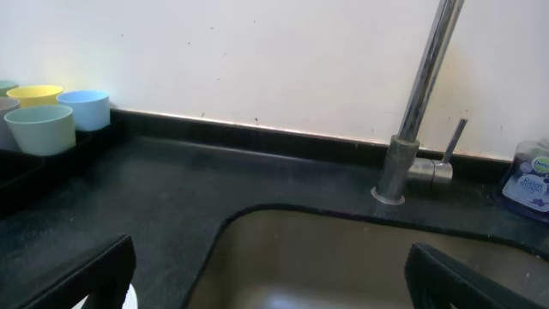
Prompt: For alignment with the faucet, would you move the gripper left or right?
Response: right

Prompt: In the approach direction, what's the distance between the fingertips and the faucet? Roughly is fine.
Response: 26 centimeters

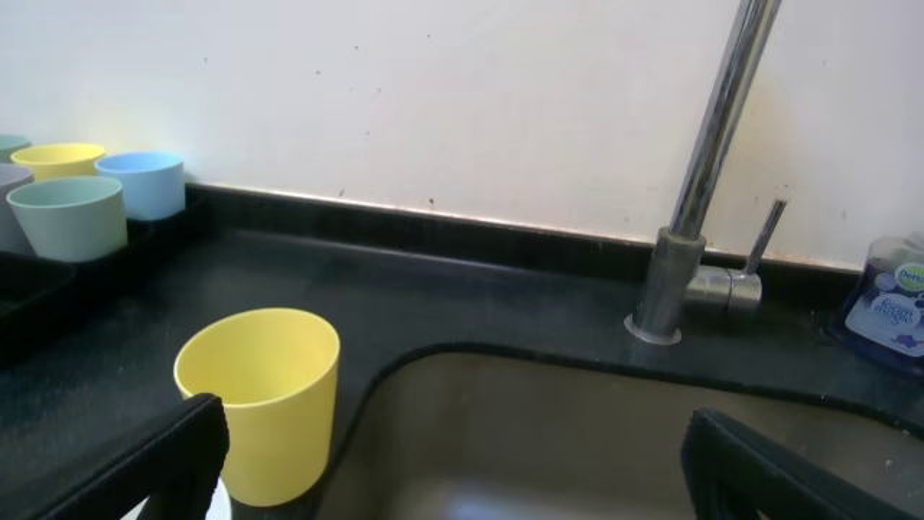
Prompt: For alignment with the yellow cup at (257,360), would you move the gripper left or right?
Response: left

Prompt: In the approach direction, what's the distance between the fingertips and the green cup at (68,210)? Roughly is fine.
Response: 26 centimeters

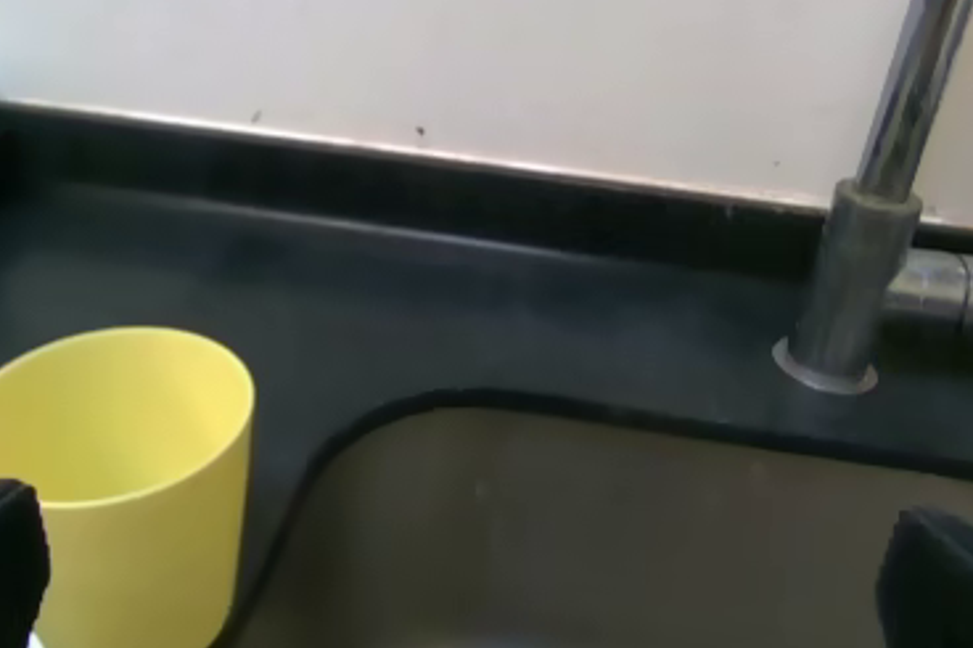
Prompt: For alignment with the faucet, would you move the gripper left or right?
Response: right

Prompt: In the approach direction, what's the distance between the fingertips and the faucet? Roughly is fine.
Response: 26 centimeters

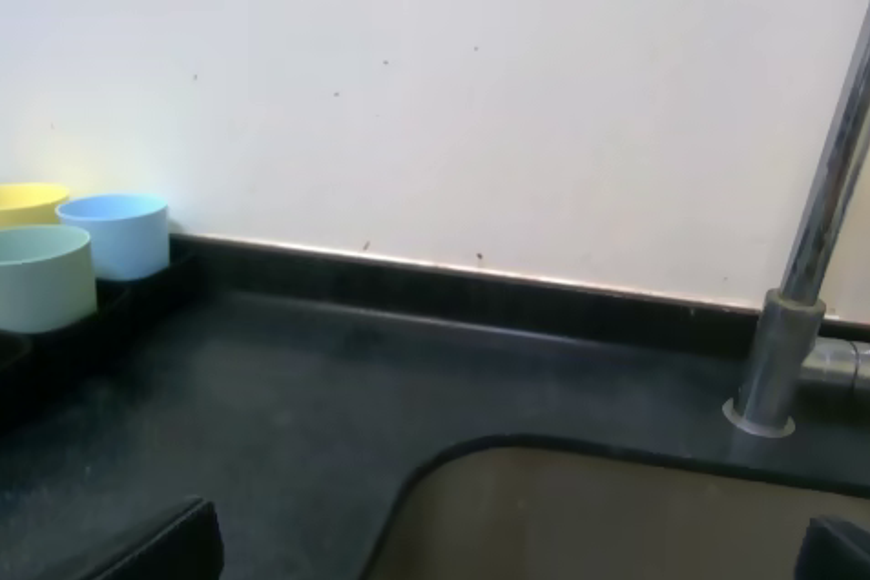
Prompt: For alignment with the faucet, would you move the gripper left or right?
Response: right

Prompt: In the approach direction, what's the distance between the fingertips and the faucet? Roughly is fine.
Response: 26 centimeters

